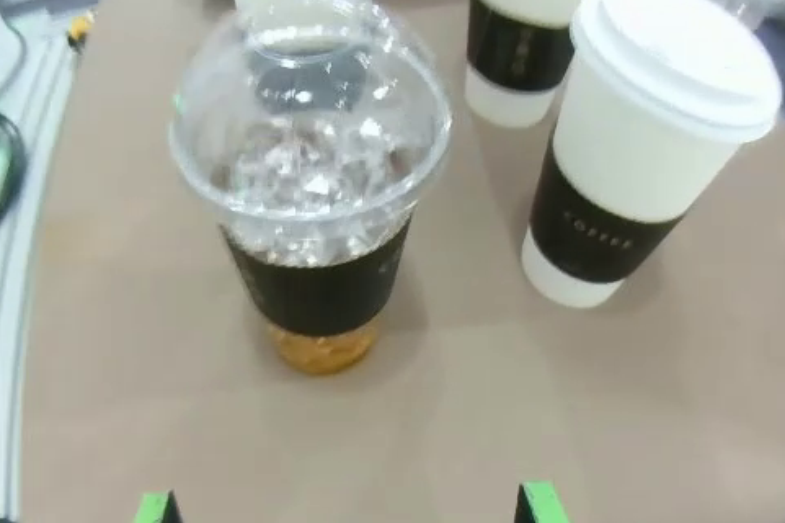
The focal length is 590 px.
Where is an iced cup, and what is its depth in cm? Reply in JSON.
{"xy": [310, 128], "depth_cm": 15.3}
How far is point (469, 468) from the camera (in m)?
0.277
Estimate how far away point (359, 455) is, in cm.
27.6
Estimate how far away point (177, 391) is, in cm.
28.3
